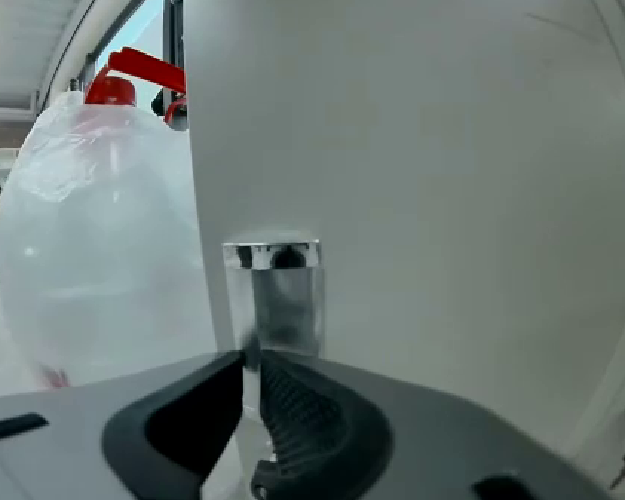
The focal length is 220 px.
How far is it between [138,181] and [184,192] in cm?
3.9

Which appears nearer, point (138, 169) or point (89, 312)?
point (89, 312)

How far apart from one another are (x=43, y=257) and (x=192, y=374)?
5.77 inches

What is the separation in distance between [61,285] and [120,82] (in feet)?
0.728

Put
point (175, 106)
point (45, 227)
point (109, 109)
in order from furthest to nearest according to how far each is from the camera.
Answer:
point (175, 106) > point (109, 109) > point (45, 227)

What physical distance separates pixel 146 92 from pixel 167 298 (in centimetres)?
181.6

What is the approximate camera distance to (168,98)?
0.949 meters

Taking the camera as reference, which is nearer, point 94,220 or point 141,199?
point 94,220

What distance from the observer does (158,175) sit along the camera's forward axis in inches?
5.78

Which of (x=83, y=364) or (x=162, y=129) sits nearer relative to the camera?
(x=83, y=364)

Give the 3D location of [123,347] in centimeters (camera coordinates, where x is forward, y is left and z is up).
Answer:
(12.1, 13.4, -7.6)

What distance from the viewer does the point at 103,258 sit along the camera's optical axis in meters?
0.115

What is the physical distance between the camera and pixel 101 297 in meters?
0.113

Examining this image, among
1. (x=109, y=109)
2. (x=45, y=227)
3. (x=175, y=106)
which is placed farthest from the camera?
(x=175, y=106)

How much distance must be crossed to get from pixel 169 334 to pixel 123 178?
0.130 meters

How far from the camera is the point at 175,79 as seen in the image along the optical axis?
14.1 centimetres

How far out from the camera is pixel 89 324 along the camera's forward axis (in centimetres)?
10.6

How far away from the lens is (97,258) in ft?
0.367

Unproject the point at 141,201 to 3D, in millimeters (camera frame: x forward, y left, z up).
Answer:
(136, 127, 38)

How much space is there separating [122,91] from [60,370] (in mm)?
280

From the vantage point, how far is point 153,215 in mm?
143

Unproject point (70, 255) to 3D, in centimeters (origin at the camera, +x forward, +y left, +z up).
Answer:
(9.8, 16.4, -0.6)

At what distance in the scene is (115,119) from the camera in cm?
11.6
